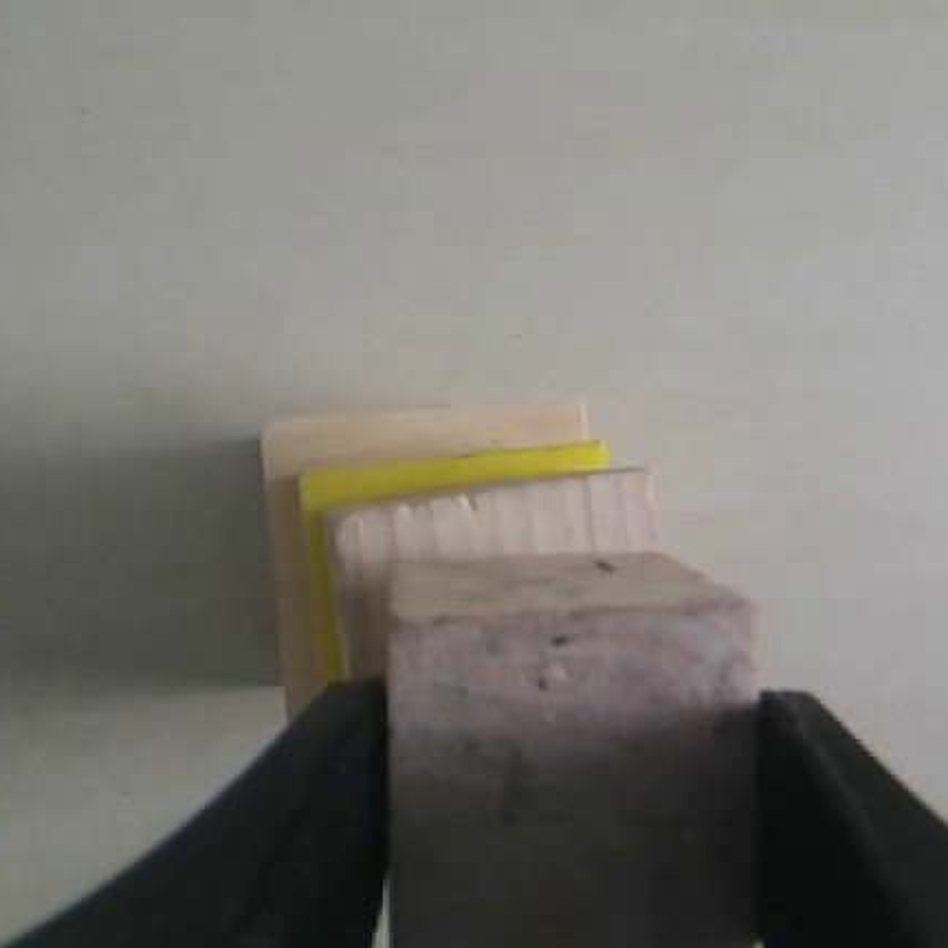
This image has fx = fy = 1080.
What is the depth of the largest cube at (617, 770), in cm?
10.8
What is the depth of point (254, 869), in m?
0.076
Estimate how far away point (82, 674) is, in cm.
31.5
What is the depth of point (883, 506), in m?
0.382
